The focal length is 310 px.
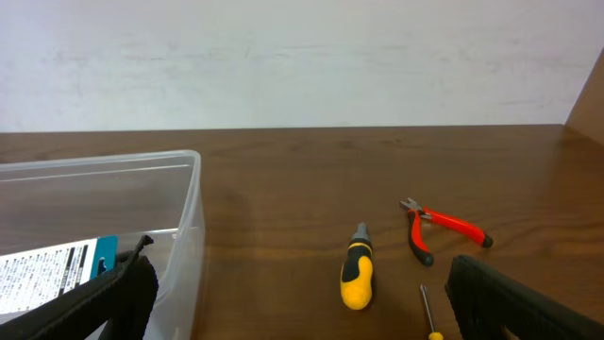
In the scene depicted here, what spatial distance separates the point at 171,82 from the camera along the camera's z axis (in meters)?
0.560

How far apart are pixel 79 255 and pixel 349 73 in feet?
1.568

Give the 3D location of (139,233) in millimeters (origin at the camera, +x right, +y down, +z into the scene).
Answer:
(-184, 75, 351)

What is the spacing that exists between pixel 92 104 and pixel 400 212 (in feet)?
1.914

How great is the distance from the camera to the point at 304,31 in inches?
20.42

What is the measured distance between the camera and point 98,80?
0.554m

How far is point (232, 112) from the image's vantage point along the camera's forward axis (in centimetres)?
59.4

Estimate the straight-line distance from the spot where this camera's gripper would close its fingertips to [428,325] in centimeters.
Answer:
21.7

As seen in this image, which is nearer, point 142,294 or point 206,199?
point 142,294

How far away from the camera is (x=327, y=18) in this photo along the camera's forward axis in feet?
1.670

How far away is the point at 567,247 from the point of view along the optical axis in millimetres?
329

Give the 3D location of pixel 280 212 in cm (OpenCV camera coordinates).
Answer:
(-2.3, 5.5, 39.0)

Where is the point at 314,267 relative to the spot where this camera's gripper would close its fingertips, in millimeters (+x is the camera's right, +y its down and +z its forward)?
(16, 66, 217)

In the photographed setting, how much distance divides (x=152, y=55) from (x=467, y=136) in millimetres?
591

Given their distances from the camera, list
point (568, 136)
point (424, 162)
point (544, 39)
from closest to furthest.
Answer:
1. point (424, 162)
2. point (544, 39)
3. point (568, 136)

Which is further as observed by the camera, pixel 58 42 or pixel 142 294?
pixel 58 42

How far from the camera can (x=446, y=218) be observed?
360mm

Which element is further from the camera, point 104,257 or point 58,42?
point 58,42

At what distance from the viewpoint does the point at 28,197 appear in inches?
12.24

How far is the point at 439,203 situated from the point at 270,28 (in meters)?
0.382

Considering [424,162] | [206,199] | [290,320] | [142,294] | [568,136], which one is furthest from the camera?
[568,136]

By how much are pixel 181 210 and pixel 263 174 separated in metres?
0.158

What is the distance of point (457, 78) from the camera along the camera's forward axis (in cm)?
56.6

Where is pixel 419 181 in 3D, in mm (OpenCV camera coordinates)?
(175, 19, 445)

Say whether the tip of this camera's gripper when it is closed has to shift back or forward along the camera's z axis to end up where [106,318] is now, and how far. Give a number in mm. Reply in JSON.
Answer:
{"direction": "back", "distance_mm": 23}

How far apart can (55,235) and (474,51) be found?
0.684 metres

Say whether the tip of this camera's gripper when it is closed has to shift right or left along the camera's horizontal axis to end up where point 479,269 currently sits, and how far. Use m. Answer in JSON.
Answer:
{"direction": "right", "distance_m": 0.049}
